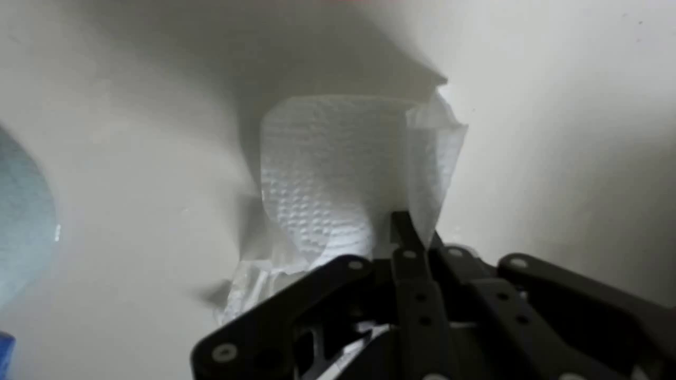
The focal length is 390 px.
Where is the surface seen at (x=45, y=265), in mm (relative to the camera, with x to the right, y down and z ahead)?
(-122, 30, 161)

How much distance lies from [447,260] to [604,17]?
0.424 feet

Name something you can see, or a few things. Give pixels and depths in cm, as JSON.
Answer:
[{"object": "counter", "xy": [142, 173], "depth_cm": 15.4}]

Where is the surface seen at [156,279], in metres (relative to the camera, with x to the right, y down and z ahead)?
(-0.081, 0.039, 0.170)

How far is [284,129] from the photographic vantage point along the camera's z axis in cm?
15.4

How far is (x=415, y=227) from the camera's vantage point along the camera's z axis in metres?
0.15

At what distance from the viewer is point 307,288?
0.11 metres

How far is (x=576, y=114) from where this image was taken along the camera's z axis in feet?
0.58

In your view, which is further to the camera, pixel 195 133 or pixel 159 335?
pixel 159 335

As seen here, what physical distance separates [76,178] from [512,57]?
18.2 cm

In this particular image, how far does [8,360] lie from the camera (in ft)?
0.55

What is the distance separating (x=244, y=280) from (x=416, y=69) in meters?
0.12

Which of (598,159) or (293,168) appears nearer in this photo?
(293,168)

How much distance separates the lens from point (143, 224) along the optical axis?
0.16m

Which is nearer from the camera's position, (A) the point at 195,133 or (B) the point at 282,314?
(B) the point at 282,314

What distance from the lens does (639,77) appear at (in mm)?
175

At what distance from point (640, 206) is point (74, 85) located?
26.2cm

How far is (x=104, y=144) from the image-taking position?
14.8 centimetres
